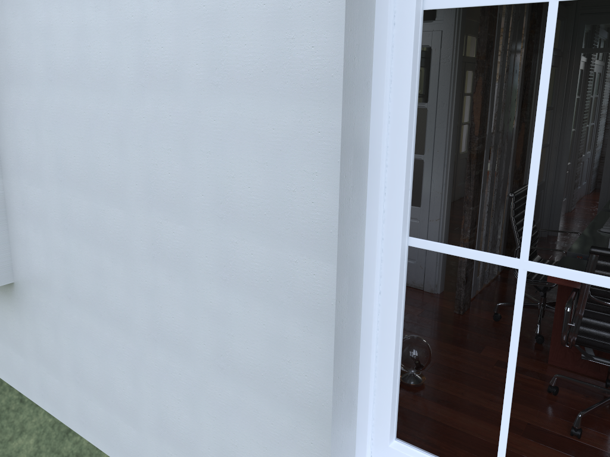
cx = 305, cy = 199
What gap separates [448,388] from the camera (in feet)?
10.3

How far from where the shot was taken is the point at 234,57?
1651mm

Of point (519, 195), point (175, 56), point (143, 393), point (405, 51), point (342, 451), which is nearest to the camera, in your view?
point (405, 51)

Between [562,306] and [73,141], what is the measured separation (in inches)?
117

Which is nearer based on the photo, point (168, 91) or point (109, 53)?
point (168, 91)

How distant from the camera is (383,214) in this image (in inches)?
50.7

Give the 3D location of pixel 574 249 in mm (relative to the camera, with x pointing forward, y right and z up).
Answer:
(3443, 1760, -331)

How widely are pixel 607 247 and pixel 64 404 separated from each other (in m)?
3.44

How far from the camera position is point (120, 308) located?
2278 mm

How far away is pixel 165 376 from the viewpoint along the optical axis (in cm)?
216

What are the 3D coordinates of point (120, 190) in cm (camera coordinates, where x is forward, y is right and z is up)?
(213, -74, 4)

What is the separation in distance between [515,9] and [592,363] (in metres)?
2.74

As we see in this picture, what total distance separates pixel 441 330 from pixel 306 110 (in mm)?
2844

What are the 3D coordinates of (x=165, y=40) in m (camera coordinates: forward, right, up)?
(1.82, -0.48, 0.55)

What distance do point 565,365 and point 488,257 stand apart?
106 inches

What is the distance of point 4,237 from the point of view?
110 inches

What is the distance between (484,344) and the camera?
12.1 ft

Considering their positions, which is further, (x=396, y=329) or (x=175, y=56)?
(x=175, y=56)

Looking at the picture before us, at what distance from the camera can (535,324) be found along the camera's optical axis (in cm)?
401

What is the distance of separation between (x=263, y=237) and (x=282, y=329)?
1.01 feet

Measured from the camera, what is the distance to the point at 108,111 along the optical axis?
2092 millimetres

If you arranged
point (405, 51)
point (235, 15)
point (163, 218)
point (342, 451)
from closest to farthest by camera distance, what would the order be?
point (405, 51) → point (342, 451) → point (235, 15) → point (163, 218)

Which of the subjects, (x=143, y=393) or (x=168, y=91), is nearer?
(x=168, y=91)
